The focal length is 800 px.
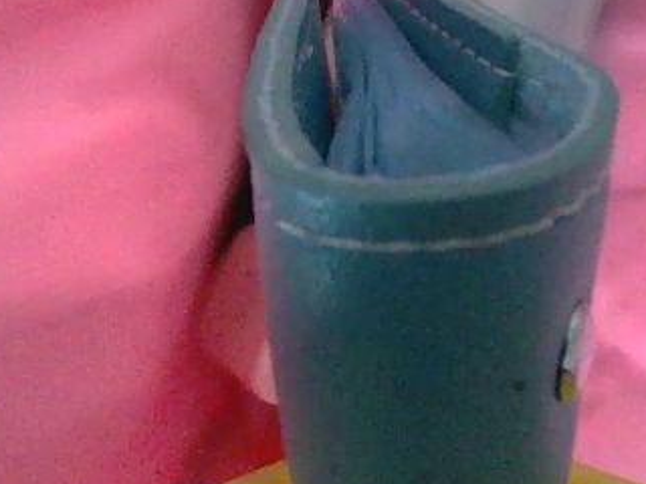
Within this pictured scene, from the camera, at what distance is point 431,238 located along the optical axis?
0.05 meters

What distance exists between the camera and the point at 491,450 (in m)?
0.06

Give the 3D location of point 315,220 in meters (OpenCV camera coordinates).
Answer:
(0.000, -0.001, 0.049)

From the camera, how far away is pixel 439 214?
46 mm

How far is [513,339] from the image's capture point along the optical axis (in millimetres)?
51

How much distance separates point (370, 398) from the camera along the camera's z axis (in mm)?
54

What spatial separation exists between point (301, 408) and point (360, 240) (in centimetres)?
1.6

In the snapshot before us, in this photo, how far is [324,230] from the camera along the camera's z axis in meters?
0.05

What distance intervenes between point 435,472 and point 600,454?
0.19 metres

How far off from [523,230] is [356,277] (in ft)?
0.04

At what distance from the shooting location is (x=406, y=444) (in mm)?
55

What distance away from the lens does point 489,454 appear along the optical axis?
2.17 inches

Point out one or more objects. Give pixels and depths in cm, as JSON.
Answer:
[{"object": "teal stitched case", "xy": [426, 368], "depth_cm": 5.1}]

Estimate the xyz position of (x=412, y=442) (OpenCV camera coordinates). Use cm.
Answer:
(0.6, 1.4, 5.4)
